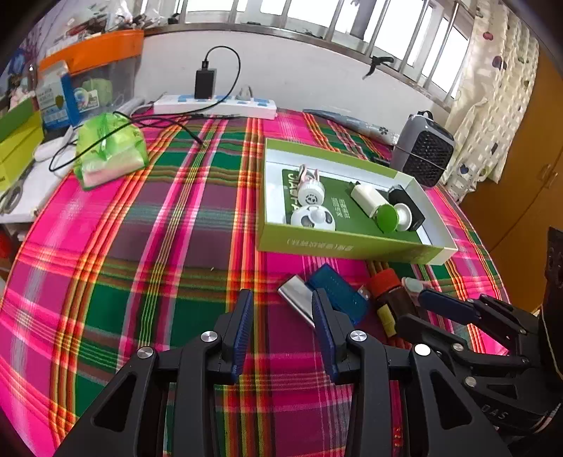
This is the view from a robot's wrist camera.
point [310, 99] depth estimate ... 555 millimeters
camera distance point [152, 111] minus point [156, 178] ... 130 millimeters
point [130, 107] camera range ... 368 millimeters
point [201, 105]-point [163, 175] closer to camera ... point [163, 175]
